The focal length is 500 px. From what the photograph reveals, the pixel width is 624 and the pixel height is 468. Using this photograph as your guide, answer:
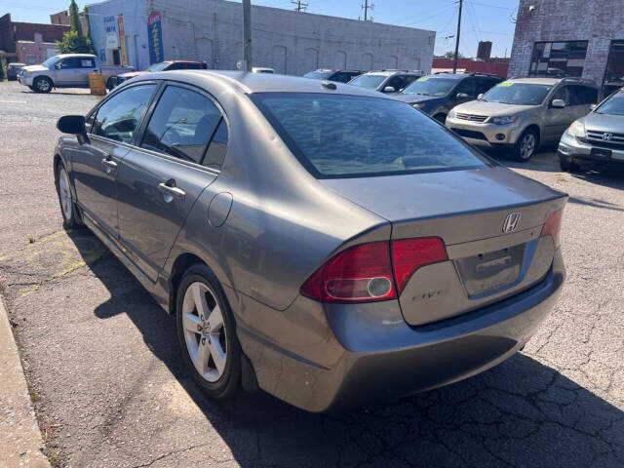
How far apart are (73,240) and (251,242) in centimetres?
343

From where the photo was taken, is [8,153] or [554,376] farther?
[8,153]

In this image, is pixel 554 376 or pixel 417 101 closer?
pixel 554 376

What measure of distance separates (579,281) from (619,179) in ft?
18.7

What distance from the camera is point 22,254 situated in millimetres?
4398

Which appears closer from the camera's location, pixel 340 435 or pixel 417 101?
pixel 340 435

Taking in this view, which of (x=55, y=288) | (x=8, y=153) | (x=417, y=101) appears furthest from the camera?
(x=417, y=101)

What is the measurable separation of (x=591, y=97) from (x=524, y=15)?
1028cm

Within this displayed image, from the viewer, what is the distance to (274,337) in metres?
2.03

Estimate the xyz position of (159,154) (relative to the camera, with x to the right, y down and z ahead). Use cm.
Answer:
(-93, -49, 304)

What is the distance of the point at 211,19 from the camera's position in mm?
30141

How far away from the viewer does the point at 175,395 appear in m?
2.65

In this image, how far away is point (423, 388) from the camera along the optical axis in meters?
2.04

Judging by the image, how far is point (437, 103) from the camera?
11.9m

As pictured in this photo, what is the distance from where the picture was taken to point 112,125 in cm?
390

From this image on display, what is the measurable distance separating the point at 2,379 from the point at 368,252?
2158 millimetres

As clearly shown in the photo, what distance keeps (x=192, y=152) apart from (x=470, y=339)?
1748 mm

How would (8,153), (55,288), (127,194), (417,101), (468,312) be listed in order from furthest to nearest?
(417,101)
(8,153)
(55,288)
(127,194)
(468,312)

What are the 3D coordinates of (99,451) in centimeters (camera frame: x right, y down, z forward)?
(-96, 98, 224)

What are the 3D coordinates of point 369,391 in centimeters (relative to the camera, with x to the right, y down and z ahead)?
(22, 61, 192)

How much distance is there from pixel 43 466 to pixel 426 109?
1100cm

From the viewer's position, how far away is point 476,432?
2455 millimetres

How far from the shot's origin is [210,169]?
2549 millimetres
